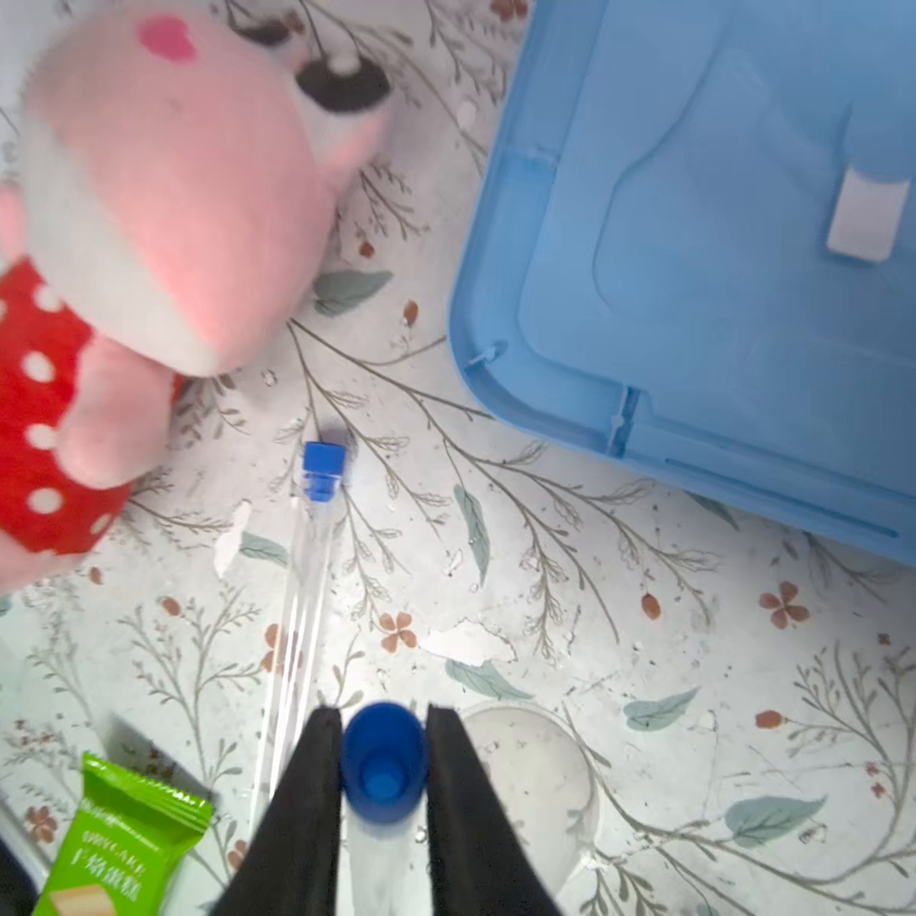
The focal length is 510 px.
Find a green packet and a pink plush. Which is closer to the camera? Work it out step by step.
Green packet: at (138, 822), depth ≈ 19.2 cm
Pink plush: at (194, 144), depth ≈ 12.5 cm
Comparison: 12.5 < 19.2
Answer: pink plush
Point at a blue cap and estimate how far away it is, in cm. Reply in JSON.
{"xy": [382, 765], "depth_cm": 8.4}
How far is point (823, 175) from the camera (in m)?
0.170
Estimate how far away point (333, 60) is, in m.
0.147
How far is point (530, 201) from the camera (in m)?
0.187
